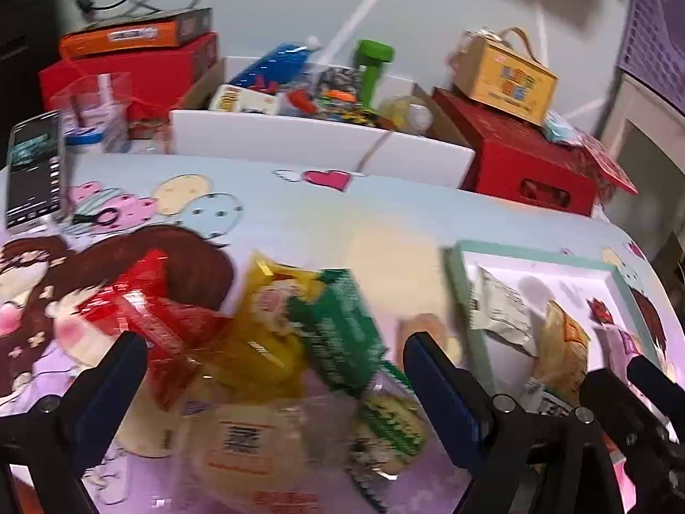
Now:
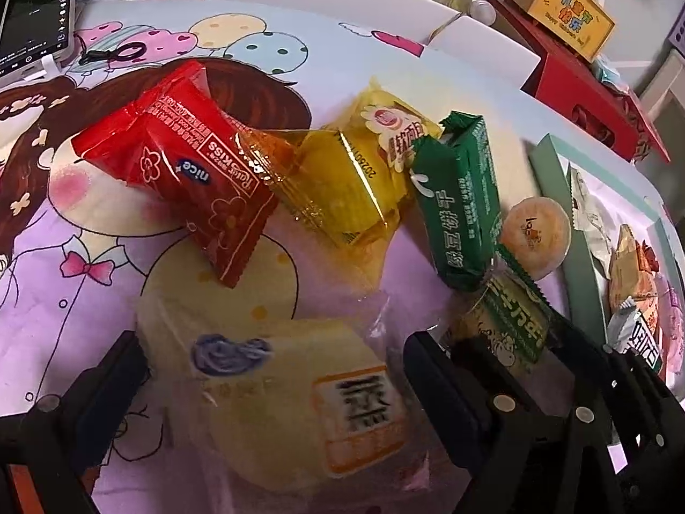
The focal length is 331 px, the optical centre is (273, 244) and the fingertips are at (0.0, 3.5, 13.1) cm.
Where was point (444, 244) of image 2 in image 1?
[324, 368]
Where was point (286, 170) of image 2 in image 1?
[201, 345]
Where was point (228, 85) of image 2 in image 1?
[177, 253]
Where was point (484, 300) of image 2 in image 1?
[360, 415]
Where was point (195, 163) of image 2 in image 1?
[145, 335]
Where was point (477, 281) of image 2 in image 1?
[359, 396]
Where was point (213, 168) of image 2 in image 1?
[154, 341]
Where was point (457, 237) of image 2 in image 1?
[332, 362]
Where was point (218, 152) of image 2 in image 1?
[159, 330]
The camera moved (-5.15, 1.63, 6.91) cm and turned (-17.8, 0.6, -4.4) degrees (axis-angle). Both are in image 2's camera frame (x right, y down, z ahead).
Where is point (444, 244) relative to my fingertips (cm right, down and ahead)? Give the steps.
Match in image 1: (324, 368)
Lens distortion: too large to triangulate
Estimated depth ≈ 13.2 cm
Right of the camera ≈ 7.6 cm
Down from the camera ≈ 0.0 cm
From the fingertips = (right, down, depth) - fingertips = (7.6, 0.0, 13.2) - (0.0, 3.5, 13.1) = (7.6, -3.5, 0.1) cm
Between the fingers? no
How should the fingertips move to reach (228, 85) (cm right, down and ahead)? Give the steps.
Match in image 1: (177, 253)
Lens distortion: large, but it mostly cancels out here
Corrected for the turn = (177, 253) rotated by (17.8, -0.6, 4.4) degrees = (172, 139)
Shift in x = 172 - 228 = -56 px
Pixels from centre = 172 - 273 = -101 px
Depth = (focal length * move right - pixels from centre * move ahead) / shift = (331 * (-5.15) - (-101) * 6.91) / (-56) = (-1704.65 - (-697.91)) / (-56) = -1006.74 / (-56) = 18.0 cm
Right of the camera ≈ -2.7 cm
Down from the camera ≈ -9.5 cm
From the fingertips = (right, down, depth) - fingertips = (-2.7, -9.5, 18.0) - (0.0, 3.5, 13.1) = (-2.7, -13.0, 4.9) cm
Between the fingers? no
